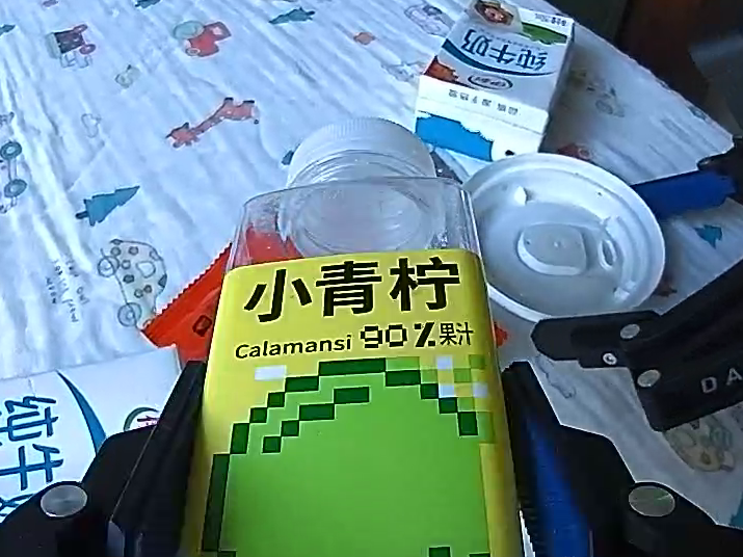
- Please estimate how far the milk carton at (489,83) lies from the white lid at (571,242).
a: 0.058 meters b: 0.084 meters c: 0.180 meters d: 0.123 meters
- b: 0.084 meters
- How much distance separates the camera from the milk carton at (489,83)?
a: 0.299 meters b: 0.148 meters
- a: 0.299 meters
- Give me the range from the camera to the white lid at (571,242).
a: 0.032 meters b: 0.066 meters c: 0.283 meters d: 0.137 meters
- c: 0.283 meters
- How wide do my fingers need to spread to hold the milk carton at (489,83)?
a: 0.063 meters b: 0.029 meters
- a: 0.063 meters
